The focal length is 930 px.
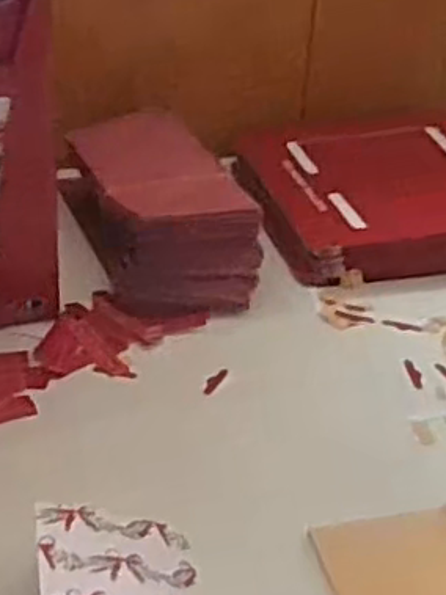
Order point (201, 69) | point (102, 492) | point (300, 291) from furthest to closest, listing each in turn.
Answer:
1. point (201, 69)
2. point (300, 291)
3. point (102, 492)

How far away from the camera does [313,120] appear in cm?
88.9

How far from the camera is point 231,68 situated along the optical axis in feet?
2.792

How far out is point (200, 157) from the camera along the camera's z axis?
72.5cm

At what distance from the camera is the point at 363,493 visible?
21.31 inches

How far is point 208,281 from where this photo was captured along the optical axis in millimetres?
657

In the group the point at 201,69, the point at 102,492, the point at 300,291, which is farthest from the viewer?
the point at 201,69

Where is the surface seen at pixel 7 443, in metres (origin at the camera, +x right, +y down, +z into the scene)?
(-0.126, 0.085, 0.538)

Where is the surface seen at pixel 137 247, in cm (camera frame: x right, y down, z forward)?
(-6.0, -3.5, 64.8)

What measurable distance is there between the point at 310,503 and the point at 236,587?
3.19 inches

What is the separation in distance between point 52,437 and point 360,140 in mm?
439

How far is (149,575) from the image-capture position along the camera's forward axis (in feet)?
1.502

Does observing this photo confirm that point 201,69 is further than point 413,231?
Yes

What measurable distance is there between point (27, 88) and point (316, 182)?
1.027 feet

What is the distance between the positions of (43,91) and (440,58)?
1.594 feet

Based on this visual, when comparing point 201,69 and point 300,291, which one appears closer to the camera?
point 300,291

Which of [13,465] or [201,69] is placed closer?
[13,465]

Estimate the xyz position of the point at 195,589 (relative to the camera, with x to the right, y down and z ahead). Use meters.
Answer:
(-0.014, 0.146, 0.467)

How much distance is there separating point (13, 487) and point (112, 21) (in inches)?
17.75

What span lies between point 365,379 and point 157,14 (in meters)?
0.394

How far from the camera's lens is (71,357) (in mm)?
609

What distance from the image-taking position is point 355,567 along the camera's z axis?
48.4 centimetres

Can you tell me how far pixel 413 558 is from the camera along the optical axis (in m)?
0.491
